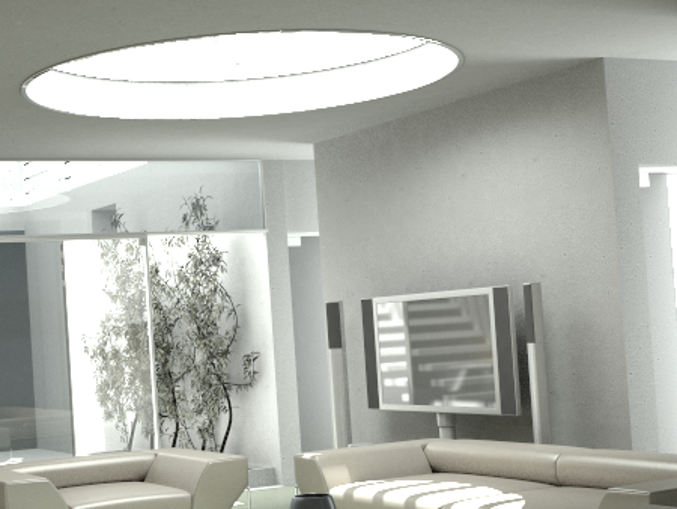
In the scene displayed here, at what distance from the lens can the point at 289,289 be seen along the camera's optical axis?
11.1 meters

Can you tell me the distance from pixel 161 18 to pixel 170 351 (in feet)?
20.6

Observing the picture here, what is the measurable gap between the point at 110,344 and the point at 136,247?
788 mm

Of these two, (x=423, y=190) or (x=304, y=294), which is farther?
(x=304, y=294)

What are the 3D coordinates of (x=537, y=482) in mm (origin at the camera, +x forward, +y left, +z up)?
(7058, -1025, -1185)

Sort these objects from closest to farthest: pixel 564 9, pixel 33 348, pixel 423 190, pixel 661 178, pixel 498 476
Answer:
pixel 564 9
pixel 498 476
pixel 661 178
pixel 423 190
pixel 33 348

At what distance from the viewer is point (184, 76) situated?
863 cm

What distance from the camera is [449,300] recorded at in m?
8.60

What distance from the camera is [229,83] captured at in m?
8.72

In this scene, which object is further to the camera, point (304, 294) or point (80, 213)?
point (304, 294)

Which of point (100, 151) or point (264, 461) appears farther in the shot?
point (264, 461)

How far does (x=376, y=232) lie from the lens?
968cm

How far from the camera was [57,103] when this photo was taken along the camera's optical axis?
7.91 metres

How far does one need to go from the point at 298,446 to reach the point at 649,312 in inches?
161

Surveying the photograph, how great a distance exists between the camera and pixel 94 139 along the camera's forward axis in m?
9.25

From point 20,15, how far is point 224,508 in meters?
3.25

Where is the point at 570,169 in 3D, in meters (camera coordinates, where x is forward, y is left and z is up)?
(7.96, -1.34, 0.49)

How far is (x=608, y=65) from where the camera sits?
7.73 meters

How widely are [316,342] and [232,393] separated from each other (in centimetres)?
90

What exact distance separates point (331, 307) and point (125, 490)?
265 centimetres

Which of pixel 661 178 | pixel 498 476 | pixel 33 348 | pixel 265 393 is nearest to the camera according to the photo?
pixel 498 476

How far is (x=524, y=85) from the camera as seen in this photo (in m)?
8.29

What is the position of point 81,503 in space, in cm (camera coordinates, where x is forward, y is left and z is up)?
(717, 140, -136)
